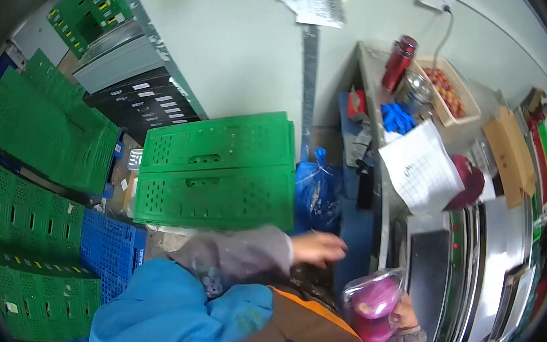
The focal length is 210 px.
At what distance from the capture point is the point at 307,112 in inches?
28.03

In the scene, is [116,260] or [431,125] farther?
[116,260]

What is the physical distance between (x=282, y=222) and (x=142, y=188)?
55.1 cm

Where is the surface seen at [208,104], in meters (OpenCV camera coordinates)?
(-0.228, -0.232, 0.676)

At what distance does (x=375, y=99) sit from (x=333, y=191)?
0.56 m

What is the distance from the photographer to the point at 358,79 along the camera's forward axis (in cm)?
90.2

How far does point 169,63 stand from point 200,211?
0.47m

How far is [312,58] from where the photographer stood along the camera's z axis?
1.544ft

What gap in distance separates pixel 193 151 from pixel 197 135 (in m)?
0.07

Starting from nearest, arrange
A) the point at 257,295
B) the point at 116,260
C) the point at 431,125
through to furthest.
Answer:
the point at 257,295 < the point at 431,125 < the point at 116,260

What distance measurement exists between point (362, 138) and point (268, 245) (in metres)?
0.76

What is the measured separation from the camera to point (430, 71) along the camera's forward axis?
0.65m

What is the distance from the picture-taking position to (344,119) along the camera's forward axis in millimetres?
984

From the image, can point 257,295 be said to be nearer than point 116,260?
Yes

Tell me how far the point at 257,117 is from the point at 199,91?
22.4 centimetres

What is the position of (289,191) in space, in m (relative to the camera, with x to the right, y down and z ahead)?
(0.048, 0.060, 0.619)

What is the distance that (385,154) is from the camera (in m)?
0.55

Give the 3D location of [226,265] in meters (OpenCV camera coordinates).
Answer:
(-0.071, 0.148, 0.291)

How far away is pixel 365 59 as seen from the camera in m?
0.72

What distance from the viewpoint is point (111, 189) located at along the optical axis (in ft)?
4.93

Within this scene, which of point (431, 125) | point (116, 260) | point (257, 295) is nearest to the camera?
point (257, 295)

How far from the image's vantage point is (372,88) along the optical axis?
646mm
